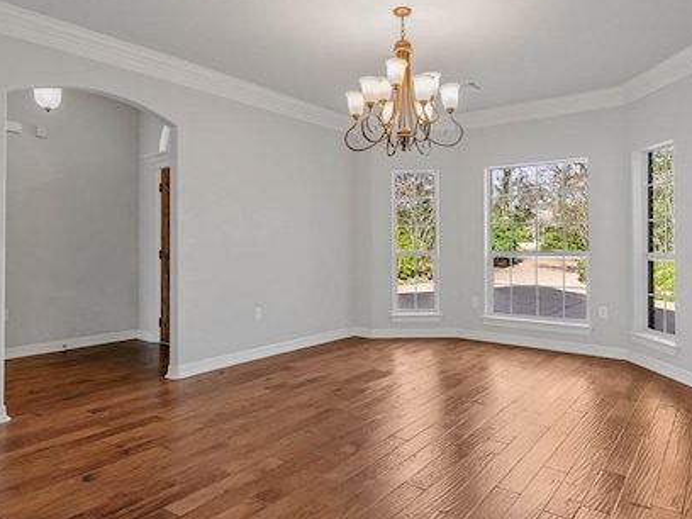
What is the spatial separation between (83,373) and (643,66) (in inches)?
230

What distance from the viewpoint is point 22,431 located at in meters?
3.47

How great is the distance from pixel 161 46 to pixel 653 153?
4.54 m

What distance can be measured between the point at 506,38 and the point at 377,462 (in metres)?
3.14

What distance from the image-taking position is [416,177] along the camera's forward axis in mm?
6312

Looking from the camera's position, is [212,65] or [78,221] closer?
[212,65]

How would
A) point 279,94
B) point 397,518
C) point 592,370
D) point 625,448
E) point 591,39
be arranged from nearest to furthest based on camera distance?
1. point 397,518
2. point 625,448
3. point 591,39
4. point 592,370
5. point 279,94

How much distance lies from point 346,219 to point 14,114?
12.3 ft

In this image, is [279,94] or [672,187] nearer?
[672,187]

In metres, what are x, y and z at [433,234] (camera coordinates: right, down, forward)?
(1.13, -0.32, 6.21)

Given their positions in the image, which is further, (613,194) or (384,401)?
(613,194)

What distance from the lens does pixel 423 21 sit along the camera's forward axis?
3446 millimetres

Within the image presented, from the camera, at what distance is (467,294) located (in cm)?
603

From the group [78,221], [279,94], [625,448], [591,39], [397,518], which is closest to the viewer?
[397,518]

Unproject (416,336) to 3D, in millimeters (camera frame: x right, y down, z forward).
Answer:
(912, 973, 6215)

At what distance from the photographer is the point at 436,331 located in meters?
6.19

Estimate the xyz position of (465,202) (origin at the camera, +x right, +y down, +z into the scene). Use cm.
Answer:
(149, -70, 598)

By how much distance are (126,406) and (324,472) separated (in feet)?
6.49

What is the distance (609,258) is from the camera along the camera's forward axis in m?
4.90

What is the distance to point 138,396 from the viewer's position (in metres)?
4.16

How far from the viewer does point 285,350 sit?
18.3ft

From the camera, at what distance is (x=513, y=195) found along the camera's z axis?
18.8ft

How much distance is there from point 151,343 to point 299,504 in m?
4.68
